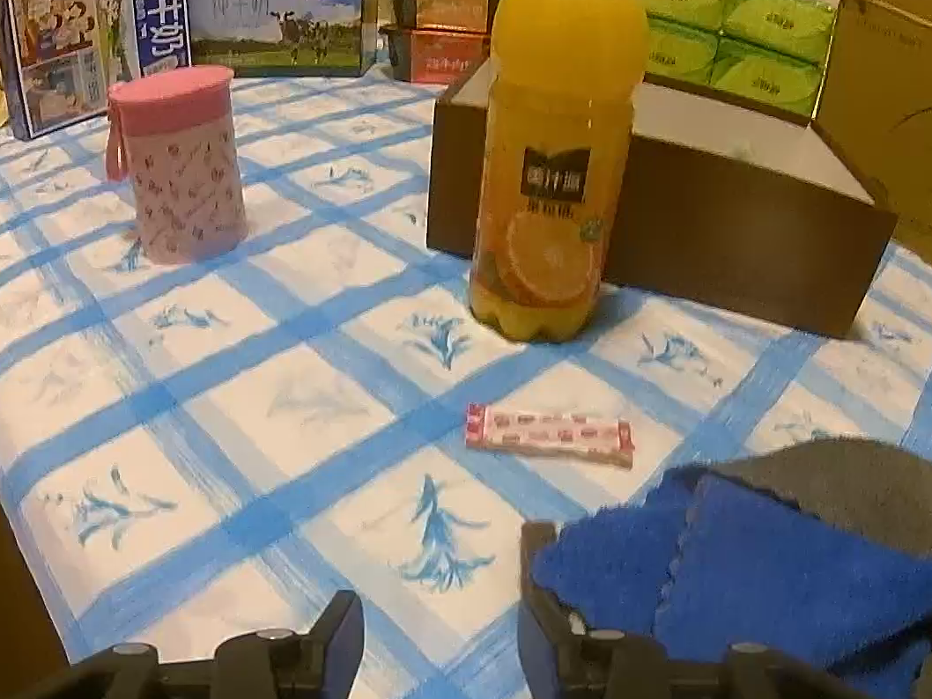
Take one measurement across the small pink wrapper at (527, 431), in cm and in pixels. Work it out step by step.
Physical span ≈ 9.2 cm
Endpoints: (465, 424), (635, 445)
Span in the image = √((635 − 465)² + (445 − 424)²) = 171 px
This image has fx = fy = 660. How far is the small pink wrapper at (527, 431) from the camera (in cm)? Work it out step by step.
Distance from the camera = focal length × physical span / span in the image = 660 × 9.2 / 171 = 35.5 cm
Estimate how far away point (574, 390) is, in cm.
37.8
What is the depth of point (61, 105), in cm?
69.4
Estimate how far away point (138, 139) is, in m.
0.388
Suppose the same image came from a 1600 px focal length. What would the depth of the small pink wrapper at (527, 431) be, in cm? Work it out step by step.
Distance from the camera = focal length × physical span / span in the image = 1600 × 9.2 / 171 = 86.1 cm
